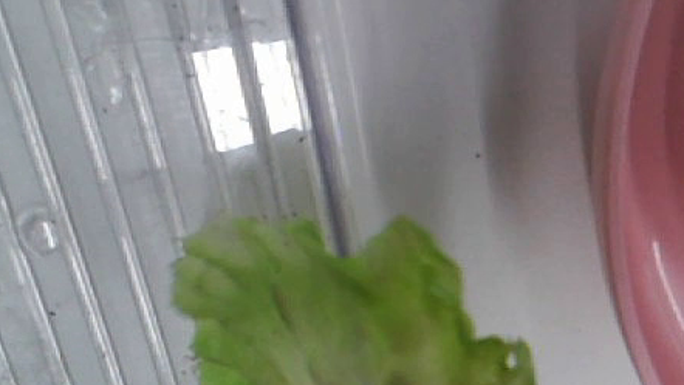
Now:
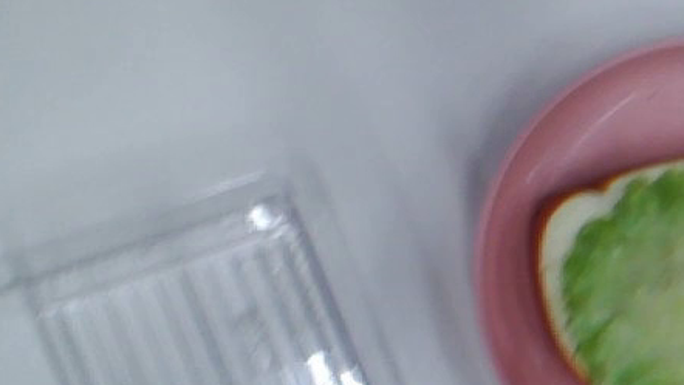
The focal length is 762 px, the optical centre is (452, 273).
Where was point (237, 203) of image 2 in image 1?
out of view
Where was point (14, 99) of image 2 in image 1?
out of view
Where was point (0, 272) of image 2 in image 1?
out of view
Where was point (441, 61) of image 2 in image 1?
out of view
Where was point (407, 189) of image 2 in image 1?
out of view
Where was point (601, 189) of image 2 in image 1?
out of view
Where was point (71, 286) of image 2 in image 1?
out of view
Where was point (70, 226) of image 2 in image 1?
out of view
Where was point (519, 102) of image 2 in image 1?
out of view
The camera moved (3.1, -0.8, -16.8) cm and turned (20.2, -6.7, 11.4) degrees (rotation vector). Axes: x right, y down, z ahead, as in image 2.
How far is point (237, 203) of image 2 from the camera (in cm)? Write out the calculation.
Match in image 1: out of view, so can't triangulate
Estimated depth ≈ 33.2 cm
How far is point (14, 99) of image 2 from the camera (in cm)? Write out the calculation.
Match in image 1: out of view, so can't triangulate
Estimated depth ≈ 32.9 cm
